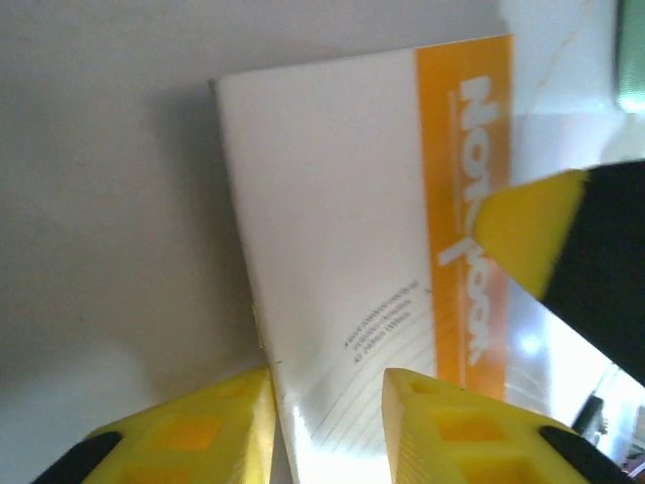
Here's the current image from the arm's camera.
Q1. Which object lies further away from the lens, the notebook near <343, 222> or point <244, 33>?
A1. the notebook near <343, 222>

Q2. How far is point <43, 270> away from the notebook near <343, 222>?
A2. 69mm

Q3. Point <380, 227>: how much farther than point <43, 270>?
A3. 52mm

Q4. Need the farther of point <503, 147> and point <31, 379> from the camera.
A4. point <503, 147>

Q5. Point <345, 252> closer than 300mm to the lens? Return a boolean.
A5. true

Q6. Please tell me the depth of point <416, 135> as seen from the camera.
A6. 123mm

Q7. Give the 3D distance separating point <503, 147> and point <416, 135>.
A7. 57mm

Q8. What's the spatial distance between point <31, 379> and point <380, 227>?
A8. 90mm

